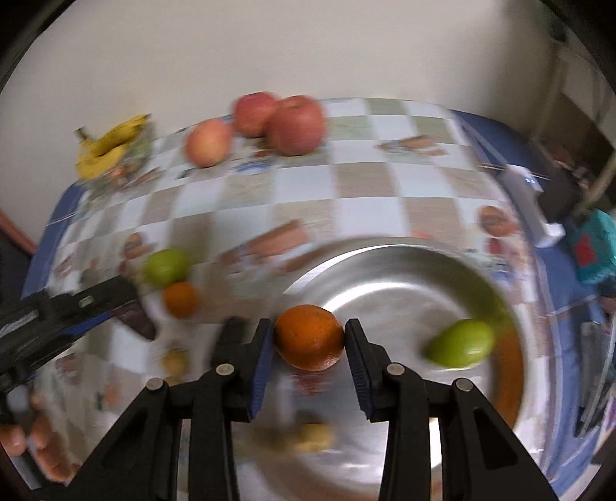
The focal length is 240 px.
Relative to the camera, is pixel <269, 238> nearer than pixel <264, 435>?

no

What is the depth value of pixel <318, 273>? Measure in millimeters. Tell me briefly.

Roughly 177mm.

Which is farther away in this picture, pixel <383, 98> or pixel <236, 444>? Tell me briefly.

Looks like pixel <383, 98>.

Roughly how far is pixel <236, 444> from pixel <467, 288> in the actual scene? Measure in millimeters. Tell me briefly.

236mm

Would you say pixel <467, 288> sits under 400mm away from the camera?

yes

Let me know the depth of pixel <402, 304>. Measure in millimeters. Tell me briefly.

Roughly 186mm from the viewpoint.

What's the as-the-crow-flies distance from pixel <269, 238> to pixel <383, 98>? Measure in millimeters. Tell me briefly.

approx 324mm

